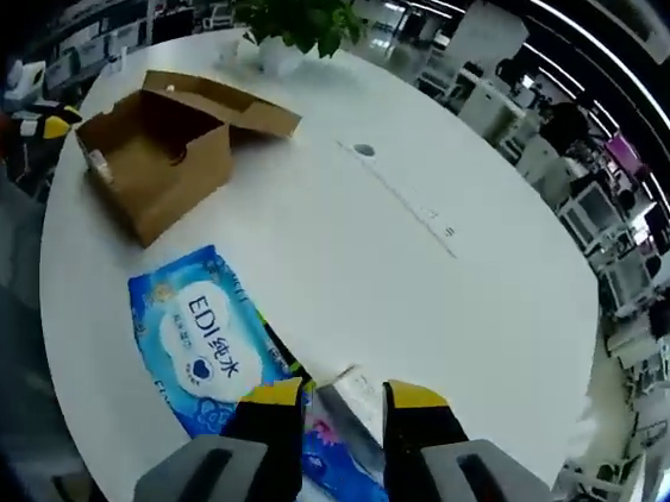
**Question:** What's the camera's distance to the spot at (526, 303)?
1. 742mm 2. 3477mm 3. 343mm 4. 1606mm
**Answer:** 3

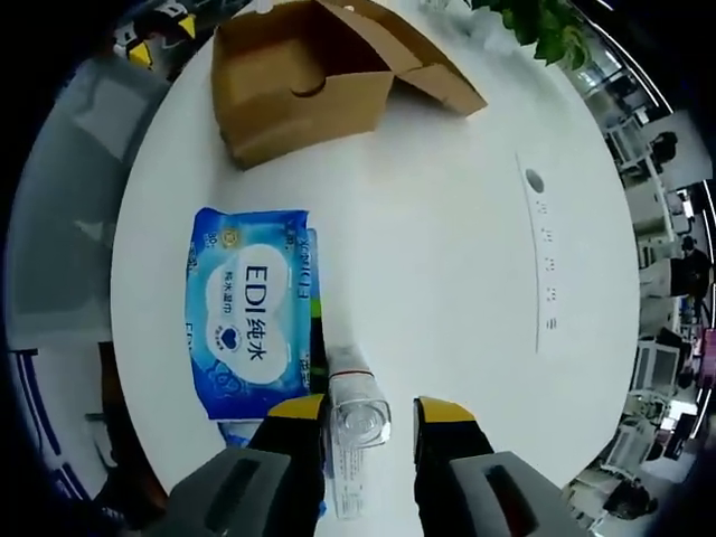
**Question:** What's the camera's distance to the spot at (442, 260)?
1. 49mm 2. 106mm 3. 233mm
**Answer:** 3

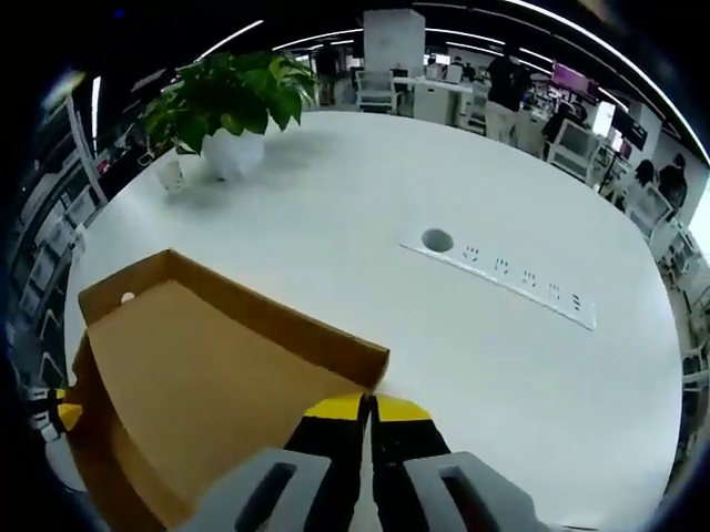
**Question:** What's the camera's distance to the spot at (220, 333)?
1. 421mm 2. 94mm 3. 198mm 4. 44mm
**Answer:** 3

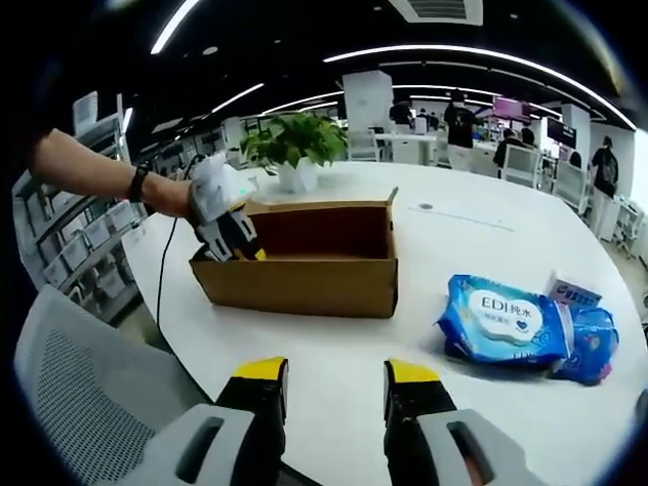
**Question:** What's the camera's distance to the spot at (199, 301)?
1. 472mm 2. 934mm 3. 335mm 4. 664mm
**Answer:** 3

